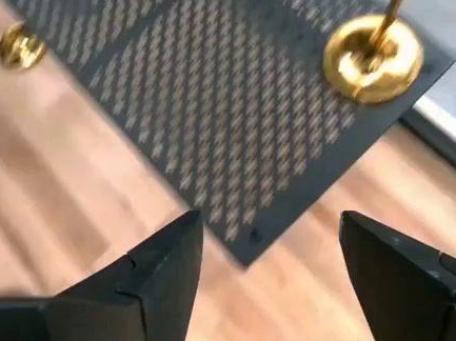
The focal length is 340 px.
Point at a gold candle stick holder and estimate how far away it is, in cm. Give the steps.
Position in the image: (373, 54)
Edge pixels: (361, 17), (413, 80)
Span in the image = sqrt((413 - 361)^2 + (80 - 17)^2) = 82 px
True span: about 5.8 cm
Distance = focal length * true span / span in the image = 340 * 5.8 / 82 = 24.0 cm
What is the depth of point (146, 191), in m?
0.39
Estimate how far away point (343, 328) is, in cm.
32.9
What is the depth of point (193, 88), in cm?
25.9
